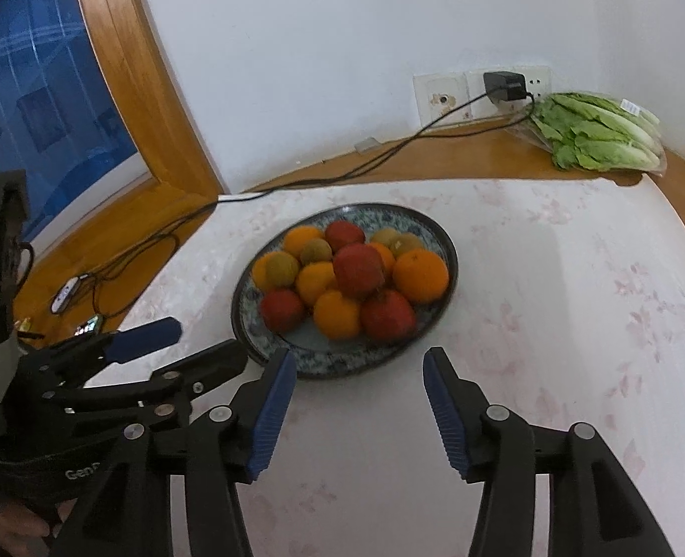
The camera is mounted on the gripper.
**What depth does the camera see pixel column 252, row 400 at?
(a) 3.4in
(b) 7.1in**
(a) 3.4in

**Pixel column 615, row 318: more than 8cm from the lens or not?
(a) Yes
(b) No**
(a) Yes

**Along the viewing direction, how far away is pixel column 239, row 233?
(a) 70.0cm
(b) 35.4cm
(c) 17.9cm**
(b) 35.4cm

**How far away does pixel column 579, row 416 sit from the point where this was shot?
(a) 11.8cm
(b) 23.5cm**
(a) 11.8cm

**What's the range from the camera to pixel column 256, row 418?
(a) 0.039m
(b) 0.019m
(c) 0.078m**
(c) 0.078m

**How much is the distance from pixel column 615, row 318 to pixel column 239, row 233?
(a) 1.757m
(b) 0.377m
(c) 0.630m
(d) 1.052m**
(b) 0.377m

